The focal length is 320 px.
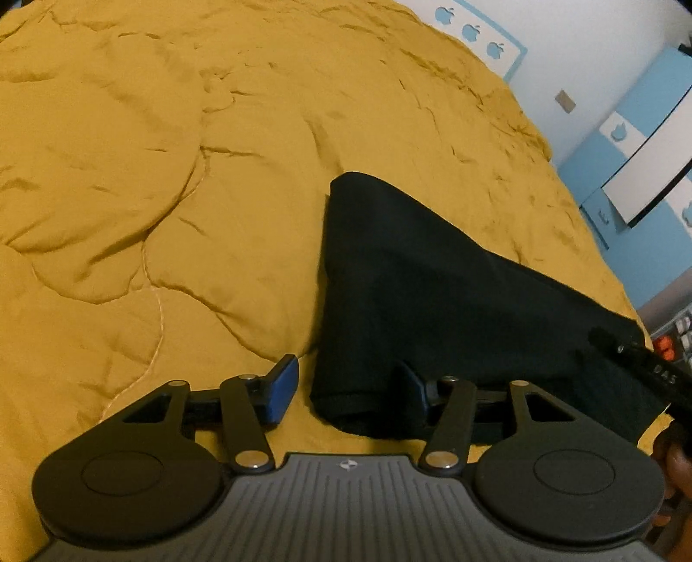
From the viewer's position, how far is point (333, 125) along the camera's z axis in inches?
11.82

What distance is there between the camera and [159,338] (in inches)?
5.05

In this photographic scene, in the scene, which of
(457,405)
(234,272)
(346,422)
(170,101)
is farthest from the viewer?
(170,101)

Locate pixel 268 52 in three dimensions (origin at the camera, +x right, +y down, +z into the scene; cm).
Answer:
(-11.9, -35.0, 37.1)

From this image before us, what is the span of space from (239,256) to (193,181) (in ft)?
0.217

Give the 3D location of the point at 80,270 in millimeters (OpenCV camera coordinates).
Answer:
(-132, -10, 118)

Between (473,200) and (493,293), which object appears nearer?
(493,293)

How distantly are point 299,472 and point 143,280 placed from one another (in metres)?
0.129

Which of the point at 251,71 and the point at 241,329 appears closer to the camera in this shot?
the point at 241,329

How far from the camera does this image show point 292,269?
7.10 inches

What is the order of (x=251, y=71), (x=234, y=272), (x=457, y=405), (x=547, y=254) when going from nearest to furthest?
(x=457, y=405) < (x=234, y=272) < (x=251, y=71) < (x=547, y=254)

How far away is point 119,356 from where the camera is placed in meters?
0.113

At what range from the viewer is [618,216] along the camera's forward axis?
1.484m

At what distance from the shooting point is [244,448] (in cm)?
6.5

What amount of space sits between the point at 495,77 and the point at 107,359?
163.9 centimetres

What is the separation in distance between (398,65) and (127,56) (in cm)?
79.1

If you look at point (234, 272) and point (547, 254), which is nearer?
point (234, 272)

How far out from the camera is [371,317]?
0.506 feet

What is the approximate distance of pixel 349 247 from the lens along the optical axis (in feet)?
0.586

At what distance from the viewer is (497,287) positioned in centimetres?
21.8

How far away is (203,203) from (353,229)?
3.61 inches

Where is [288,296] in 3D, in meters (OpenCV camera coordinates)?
(-0.033, 0.003, 0.171)

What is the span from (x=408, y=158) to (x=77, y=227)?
12.62 inches
